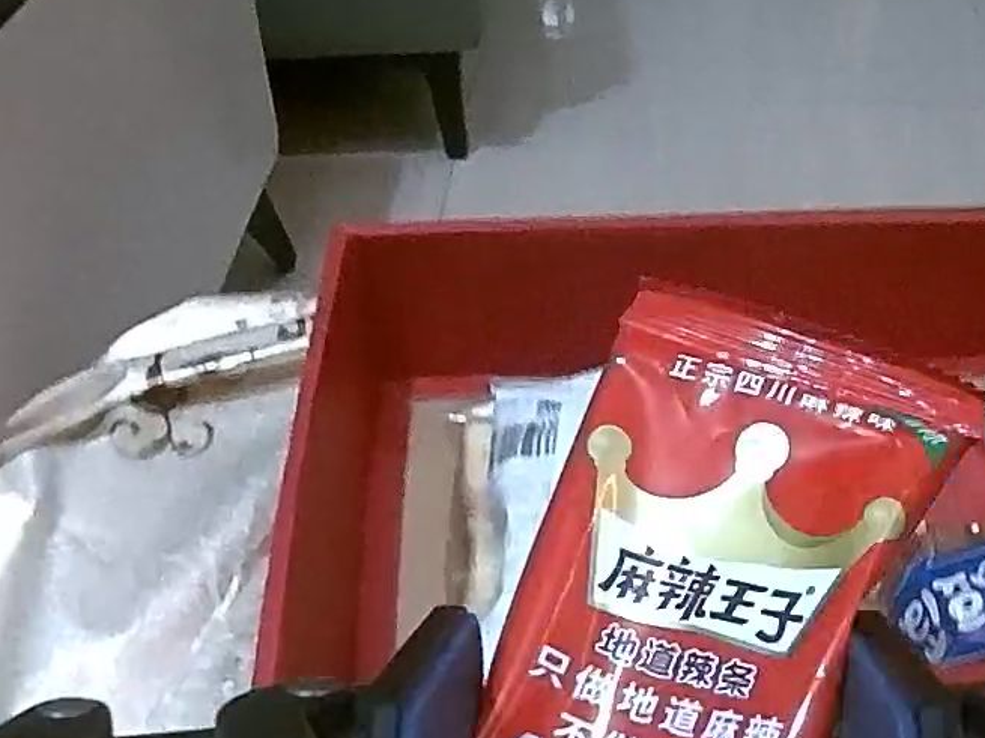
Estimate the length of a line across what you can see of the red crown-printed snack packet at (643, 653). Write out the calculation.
Real size ≈ 4.9 cm
Edge pixels: (514, 601), (830, 730)
Apparent size = √((830 − 514)² + (730 − 601)²) = 341 px
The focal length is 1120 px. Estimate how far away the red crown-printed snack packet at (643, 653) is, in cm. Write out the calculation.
Depth = focal length × real size ÷ apparent size = 1120 × 4.9 ÷ 341 = 16.1 cm
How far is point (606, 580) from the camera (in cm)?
15.9
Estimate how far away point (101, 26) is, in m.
0.49
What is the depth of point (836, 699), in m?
0.15
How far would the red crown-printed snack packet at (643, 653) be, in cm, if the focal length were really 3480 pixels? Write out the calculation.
Depth = focal length × real size ÷ apparent size = 3480 × 4.9 ÷ 341 = 50.0 cm
